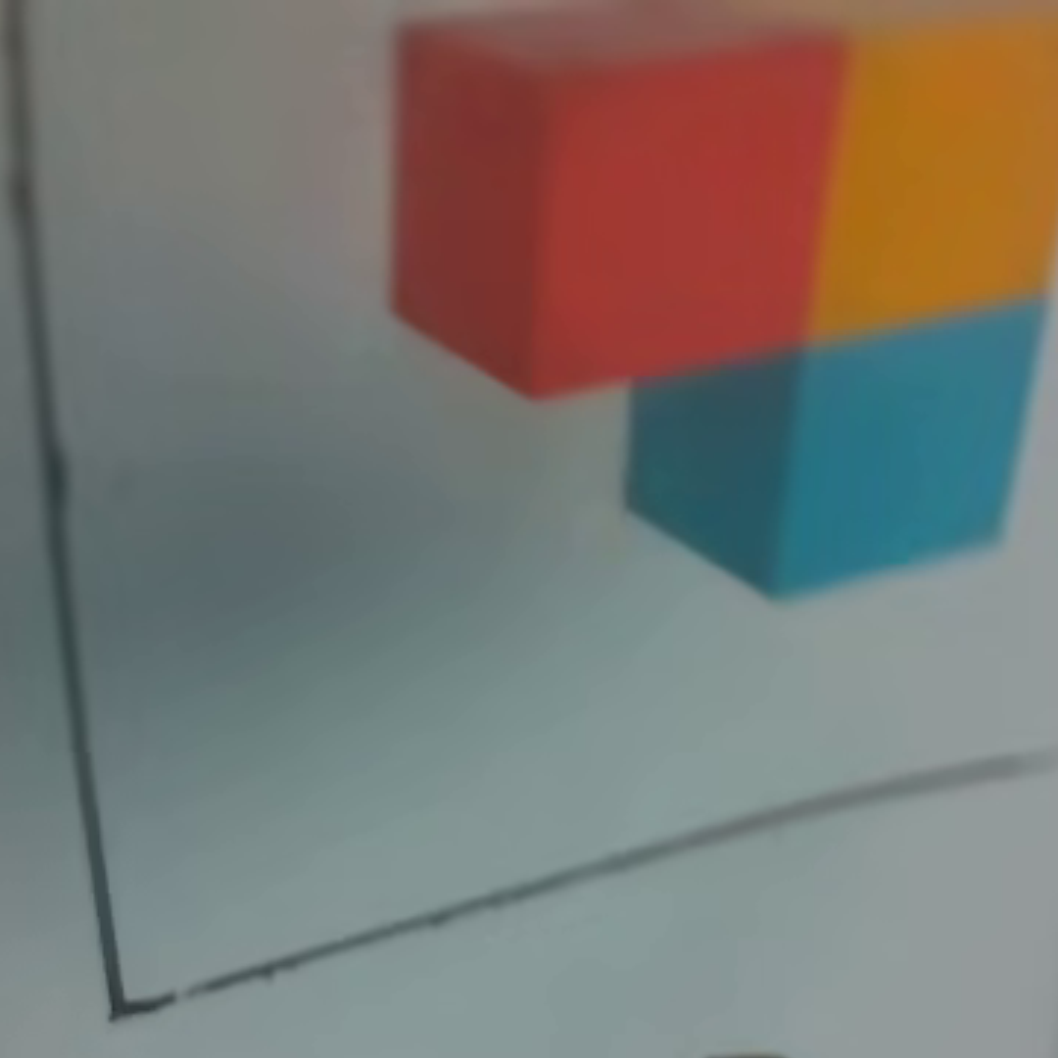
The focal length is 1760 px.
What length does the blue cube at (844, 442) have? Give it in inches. ~2.2 inches
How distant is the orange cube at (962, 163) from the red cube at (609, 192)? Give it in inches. ~2.1 inches
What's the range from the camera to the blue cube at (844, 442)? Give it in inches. ~9.5 inches
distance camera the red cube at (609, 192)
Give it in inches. ~8.1 inches
